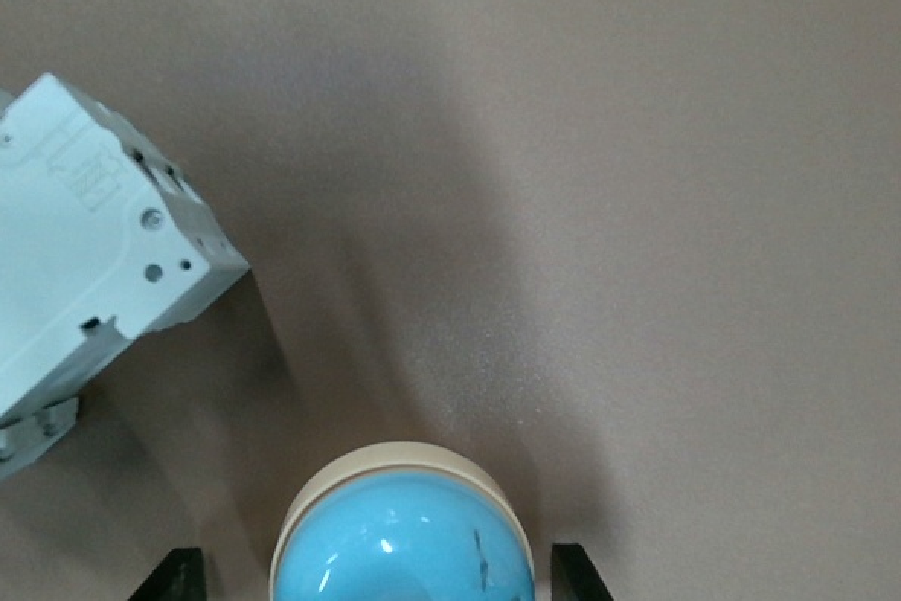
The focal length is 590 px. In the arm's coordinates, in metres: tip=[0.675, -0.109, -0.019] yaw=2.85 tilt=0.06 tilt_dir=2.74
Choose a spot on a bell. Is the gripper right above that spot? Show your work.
Bell: pixel (406, 575)
Spot straight below the gripper: (377, 555)
Gap right in the image ≈ 0.005 m
Gap up in the image ≈ 0.020 m (measured parallel to the ground, though from here the point appears below the landing spot)
Image right, in the arm's axes = (cos(yaw), sin(yaw)) = (cos(2.85), sin(2.85)) = (-0.958, 0.287)
Image up, in the arm's axes = (-sin(yaw), cos(yaw)) = (-0.287, -0.958)
Move = gap right * image right + gap up * image up = 0.005 * (-0.958, 0.287) + 0.020 * (-0.287, -0.958) = (-0.011, -0.018) m
New position = tip + move = (0.675, -0.109) + (-0.011, -0.018) = (0.664, -0.127) m
Length of the move = sqrt((-0.011)^2 + (-0.018)^2) = 0.021 m
Lined up (within 0.02 m)? 0.021 >= 0.02, so no
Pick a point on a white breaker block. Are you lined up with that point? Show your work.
White breaker block: pixel (48, 310)
Spot straight below the gripper: (377, 555)
Gap right in the image ≈ -0.058 m
Gap up in the image ≈ 0.072 m
Image right, in the arm's axes = (cos(yaw), sin(yaw)) = (cos(2.85), sin(2.85)) = (-0.958, 0.287)
Image up, in the arm's axes = (-sin(yaw), cos(yaw)) = (-0.287, -0.958)
Move = gap right * image right + gap up * image up = -0.058 * (-0.958, 0.287) + 0.072 * (-0.287, -0.958) = (0.035, -0.086) m
New position = tip + move = (0.675, -0.109) + (0.035, -0.086) = (0.710, -0.195) m
Length of the move = sqrt(0.035^2 + (-0.086)^2) = 0.093 m
Lined up (within 0.02 m)? 0.093 >= 0.02, so no
